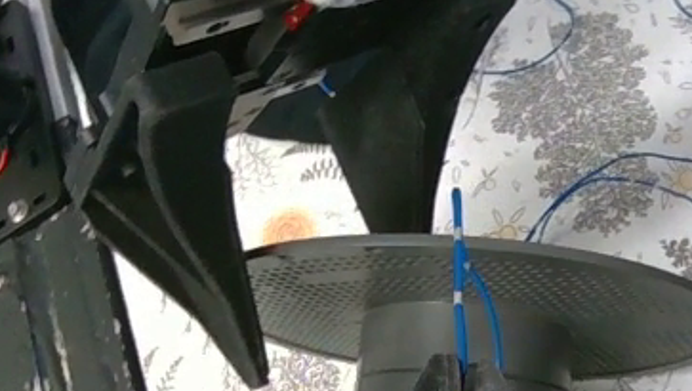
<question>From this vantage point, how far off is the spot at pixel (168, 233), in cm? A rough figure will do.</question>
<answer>25</answer>
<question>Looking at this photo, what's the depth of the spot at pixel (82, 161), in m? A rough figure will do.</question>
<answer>0.25</answer>
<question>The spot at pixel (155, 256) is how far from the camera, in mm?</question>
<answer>266</answer>
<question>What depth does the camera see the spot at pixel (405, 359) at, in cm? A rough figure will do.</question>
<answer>25</answer>
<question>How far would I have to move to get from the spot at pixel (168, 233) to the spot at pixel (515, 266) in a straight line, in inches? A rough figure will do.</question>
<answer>4</answer>
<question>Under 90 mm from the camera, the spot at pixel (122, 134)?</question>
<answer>no</answer>
